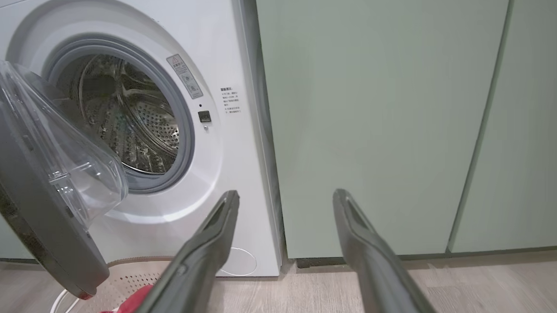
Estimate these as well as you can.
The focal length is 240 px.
the spot at pixel <311, 199> range from camera (mm) = 552
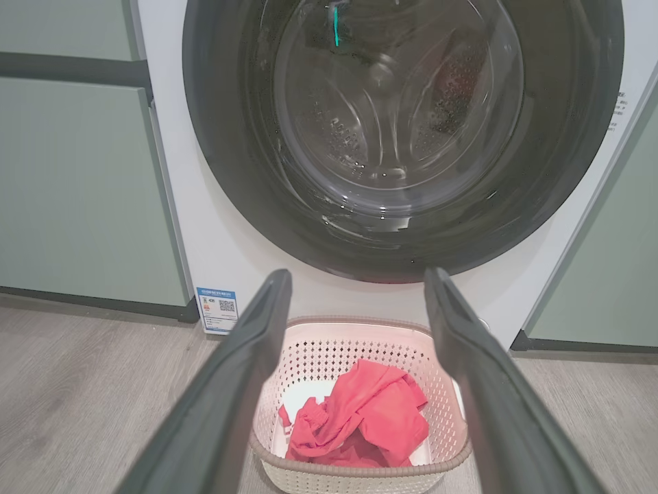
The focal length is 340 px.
the spot at pixel <271, 163> range from camera (mm) = 455
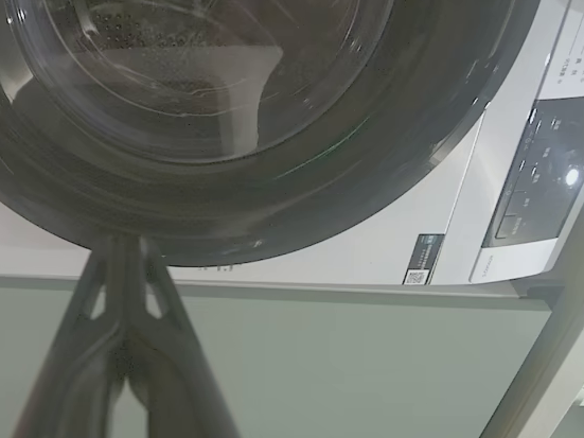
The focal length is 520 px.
the spot at pixel <457, 200> range from camera (mm) = 560
